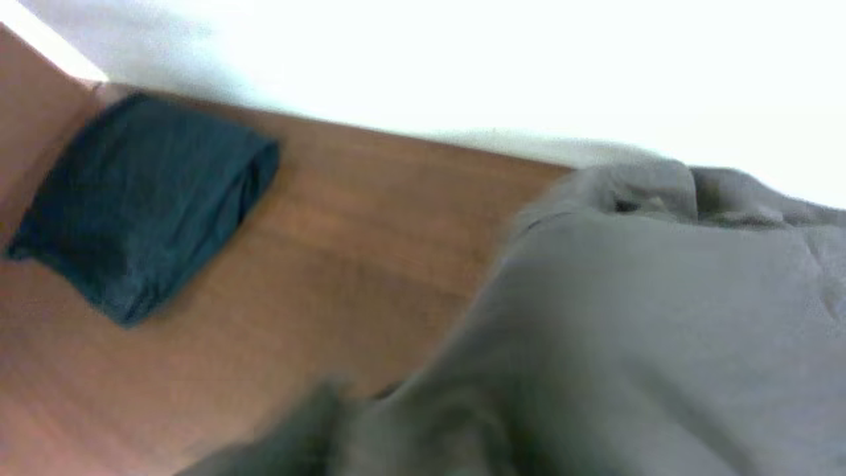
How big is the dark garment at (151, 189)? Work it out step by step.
Actual size ≈ 23.6 cm
Endpoints: (86, 297), (199, 112)
Size in the image = √((199 − 86)² + (297 − 112)²) = 217 px
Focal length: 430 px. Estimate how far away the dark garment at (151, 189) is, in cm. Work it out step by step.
Depth = focal length × actual size ÷ size in the image = 430 × 23.6 ÷ 217 = 46.8 cm
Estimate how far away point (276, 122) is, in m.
0.54
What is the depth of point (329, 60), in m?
0.41
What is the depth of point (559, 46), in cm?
28.9
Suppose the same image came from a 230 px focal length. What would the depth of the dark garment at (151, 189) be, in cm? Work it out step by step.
Depth = focal length × actual size ÷ size in the image = 230 × 23.6 ÷ 217 = 25.0 cm
